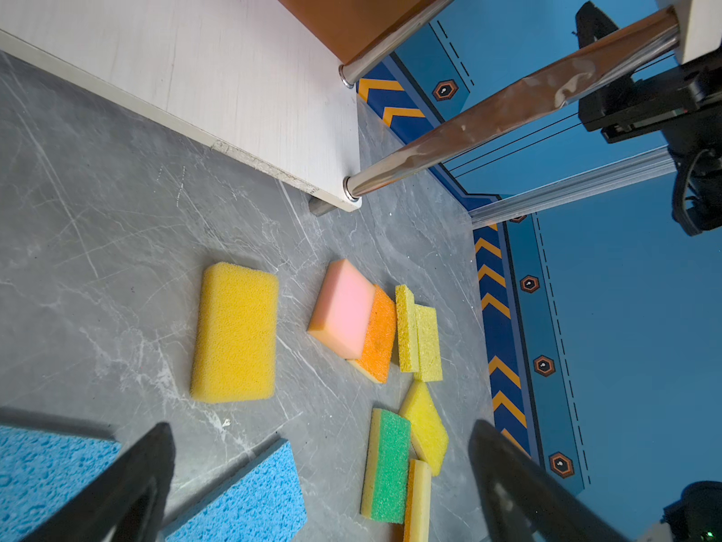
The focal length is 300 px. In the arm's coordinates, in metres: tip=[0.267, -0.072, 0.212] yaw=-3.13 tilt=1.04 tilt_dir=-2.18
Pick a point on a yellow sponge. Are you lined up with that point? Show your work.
Yellow sponge: pixel (236, 333)
Where the gripper would land if it went straight down: (131, 402)
Gap right in the picture ≈ 0.067 m
Gap up in the picture ≈ 0.050 m
Picture right, in the arm's axes = (cos(yaw), sin(yaw)) = (cos(-3.13), sin(-3.13)) = (-1.000, -0.012)
Picture up, in the arm's axes = (-sin(yaw), cos(yaw)) = (0.012, -1.000)
Move = gap right × picture right + gap up × picture up = 0.067 × (-1.000, -0.012) + 0.050 × (0.012, -1.000) = (-0.066, -0.051) m
New position = tip + move = (0.267, -0.072) + (-0.066, -0.051) = (0.201, -0.123) m
Distance to move = √((-0.066)² + (-0.051)²) = 0.083 m
Lined up (within 0.02 m)? 0.083 ≥ 0.02, so no
